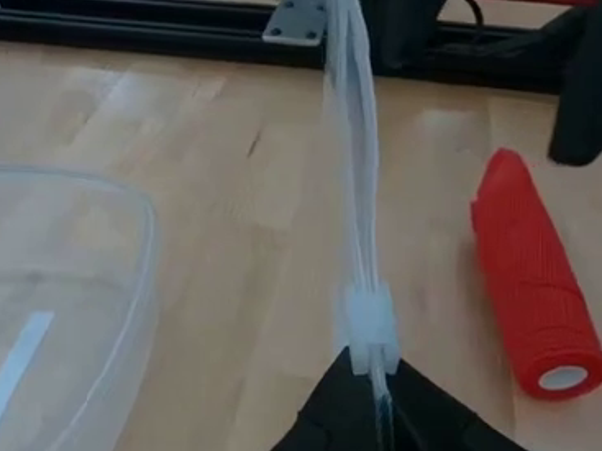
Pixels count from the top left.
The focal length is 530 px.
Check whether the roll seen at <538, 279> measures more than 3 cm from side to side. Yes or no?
Yes.

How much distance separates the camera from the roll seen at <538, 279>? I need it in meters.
About 0.249 m from the camera.

